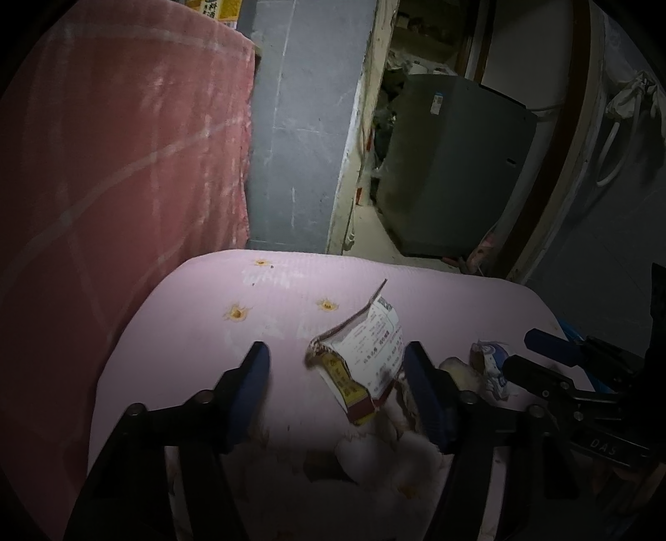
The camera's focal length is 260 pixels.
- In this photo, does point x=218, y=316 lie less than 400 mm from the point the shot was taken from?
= yes
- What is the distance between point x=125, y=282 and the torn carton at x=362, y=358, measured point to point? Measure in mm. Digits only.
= 190
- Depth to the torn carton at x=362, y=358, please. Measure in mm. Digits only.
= 141
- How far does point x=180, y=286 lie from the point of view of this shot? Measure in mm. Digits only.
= 184
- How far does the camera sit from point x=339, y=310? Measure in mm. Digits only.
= 196
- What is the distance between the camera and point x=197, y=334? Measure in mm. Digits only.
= 152
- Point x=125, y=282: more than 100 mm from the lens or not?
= yes
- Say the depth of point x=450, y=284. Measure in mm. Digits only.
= 255
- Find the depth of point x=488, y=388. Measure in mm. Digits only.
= 155
